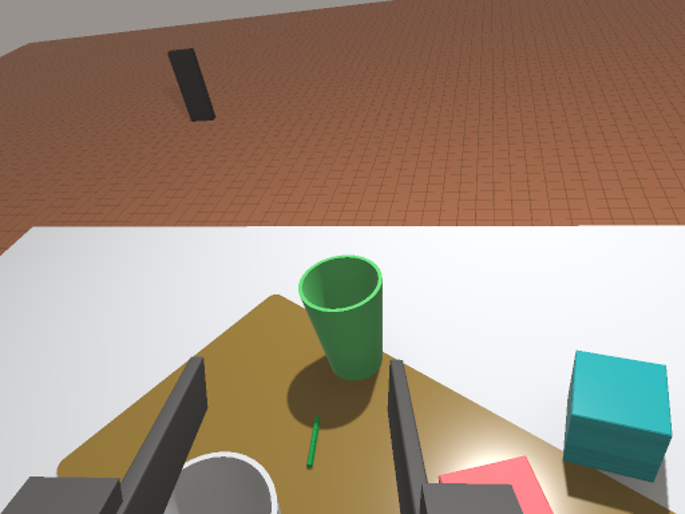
Depth of point <392, 155> from the viewer? Answer in a sentence.
=> Point <392, 155> sits 2192 millimetres from the camera.
I'm trying to figure out if point <63, 241> or the cube @ <617, 415> is closer to the camera. Which? Answer in a sentence.
=> Of point <63, 241> and the cube @ <617, 415>, nearest the camera position is the cube @ <617, 415>.
How far away from the viewer does point <364, 154> sit? Answer in a sentence.
=> Seen from the camera, point <364, 154> lies at a depth of 2241 millimetres.
